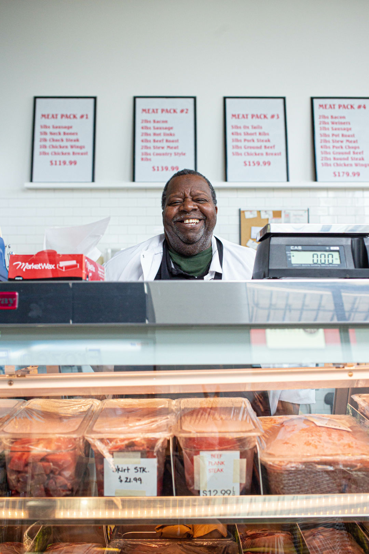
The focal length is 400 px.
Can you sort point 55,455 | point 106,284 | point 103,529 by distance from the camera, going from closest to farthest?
point 106,284 < point 55,455 < point 103,529

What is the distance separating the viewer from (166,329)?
69cm

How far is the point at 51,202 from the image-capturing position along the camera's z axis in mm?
3348

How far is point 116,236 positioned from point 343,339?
282 cm

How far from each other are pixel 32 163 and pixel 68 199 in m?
0.43

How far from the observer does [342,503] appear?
0.75 metres

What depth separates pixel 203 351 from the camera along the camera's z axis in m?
0.71

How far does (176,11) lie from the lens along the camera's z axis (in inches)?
136

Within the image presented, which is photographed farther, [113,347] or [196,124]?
[196,124]

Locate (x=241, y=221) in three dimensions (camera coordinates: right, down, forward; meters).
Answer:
(0.47, -0.46, 3.33)

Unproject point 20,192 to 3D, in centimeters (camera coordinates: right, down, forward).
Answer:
(-138, -71, 337)

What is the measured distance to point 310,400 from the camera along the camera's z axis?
930 mm

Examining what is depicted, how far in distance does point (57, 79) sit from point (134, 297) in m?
3.41

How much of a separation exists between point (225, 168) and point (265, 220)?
21.7 inches

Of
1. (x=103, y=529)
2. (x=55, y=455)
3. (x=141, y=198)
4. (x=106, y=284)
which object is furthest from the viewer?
(x=141, y=198)

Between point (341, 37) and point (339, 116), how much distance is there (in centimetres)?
72

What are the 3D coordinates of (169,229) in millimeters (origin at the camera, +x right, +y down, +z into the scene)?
(-59, -192, 1621)

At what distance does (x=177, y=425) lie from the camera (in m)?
0.80

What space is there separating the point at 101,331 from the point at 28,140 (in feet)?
10.6

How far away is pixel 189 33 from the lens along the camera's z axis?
3.44m

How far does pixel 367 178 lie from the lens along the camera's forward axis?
340 centimetres

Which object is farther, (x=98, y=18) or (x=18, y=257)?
(x=98, y=18)

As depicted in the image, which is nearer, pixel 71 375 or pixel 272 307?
pixel 272 307
